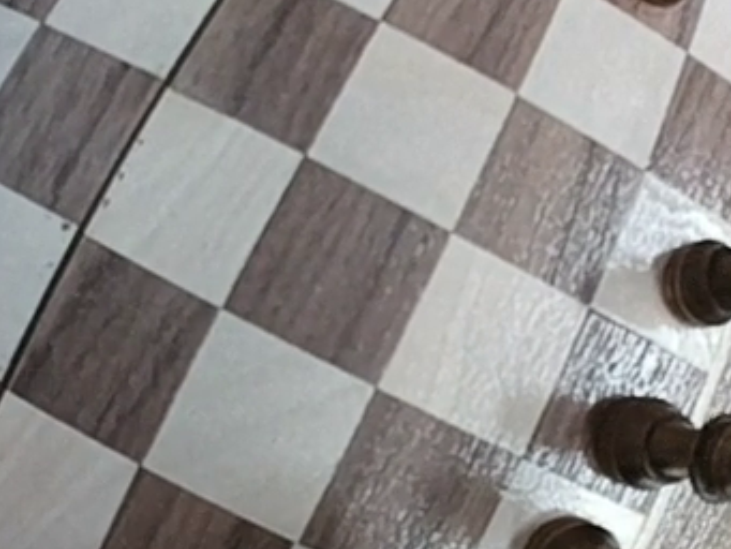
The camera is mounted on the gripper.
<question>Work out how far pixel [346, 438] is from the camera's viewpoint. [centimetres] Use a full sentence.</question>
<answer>The z-distance from the camera to pixel [346, 438] is 12.2cm.</answer>
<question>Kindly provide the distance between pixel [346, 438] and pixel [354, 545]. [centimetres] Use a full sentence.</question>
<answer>Between pixel [346, 438] and pixel [354, 545], the distance is 1.9cm.</answer>
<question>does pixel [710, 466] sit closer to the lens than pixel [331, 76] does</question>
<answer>Yes.</answer>
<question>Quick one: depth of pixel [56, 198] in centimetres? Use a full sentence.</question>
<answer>The distance between the lens and pixel [56, 198] is 12.0cm.</answer>
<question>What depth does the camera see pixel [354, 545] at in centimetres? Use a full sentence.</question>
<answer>Relative to the camera, pixel [354, 545] sits at a depth of 12.0cm.</answer>
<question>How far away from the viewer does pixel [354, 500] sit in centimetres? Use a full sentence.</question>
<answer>Pixel [354, 500] appears at a camera distance of 12.1cm.</answer>
